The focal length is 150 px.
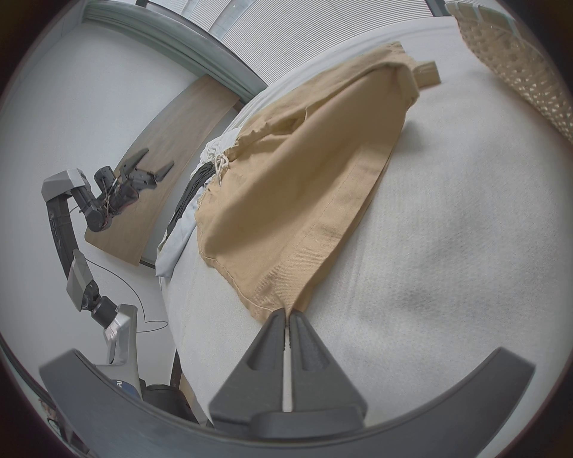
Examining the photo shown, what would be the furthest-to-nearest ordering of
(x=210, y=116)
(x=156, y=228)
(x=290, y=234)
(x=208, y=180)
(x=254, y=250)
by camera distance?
(x=210, y=116) → (x=156, y=228) → (x=208, y=180) → (x=254, y=250) → (x=290, y=234)

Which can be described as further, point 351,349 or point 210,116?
point 210,116

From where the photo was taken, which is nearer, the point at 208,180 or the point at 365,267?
the point at 365,267

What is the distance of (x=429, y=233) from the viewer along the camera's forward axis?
0.212 ft

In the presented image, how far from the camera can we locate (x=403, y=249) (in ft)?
0.236

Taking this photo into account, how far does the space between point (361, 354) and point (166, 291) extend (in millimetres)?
525

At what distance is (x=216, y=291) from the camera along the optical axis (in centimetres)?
18.4

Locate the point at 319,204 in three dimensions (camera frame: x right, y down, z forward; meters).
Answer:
(0.025, -0.019, 0.116)

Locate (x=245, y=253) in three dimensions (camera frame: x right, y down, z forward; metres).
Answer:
(-0.043, 0.025, 0.159)

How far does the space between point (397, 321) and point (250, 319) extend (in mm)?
115

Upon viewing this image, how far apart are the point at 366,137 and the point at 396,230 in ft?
0.250

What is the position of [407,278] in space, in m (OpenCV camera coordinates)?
(0.062, 0.025, 0.065)

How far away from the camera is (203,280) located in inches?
8.71

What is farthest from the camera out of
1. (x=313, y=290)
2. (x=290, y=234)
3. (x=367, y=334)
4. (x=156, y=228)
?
(x=156, y=228)

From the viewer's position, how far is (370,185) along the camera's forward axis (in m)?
0.096

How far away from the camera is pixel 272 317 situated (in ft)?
0.259

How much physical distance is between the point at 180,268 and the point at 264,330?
1.241 ft

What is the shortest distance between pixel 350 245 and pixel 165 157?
1148mm

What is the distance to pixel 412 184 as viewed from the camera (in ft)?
0.261

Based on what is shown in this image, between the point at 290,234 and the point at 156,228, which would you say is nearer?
the point at 290,234

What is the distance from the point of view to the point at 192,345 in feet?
0.570

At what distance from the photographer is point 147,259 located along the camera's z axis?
746mm
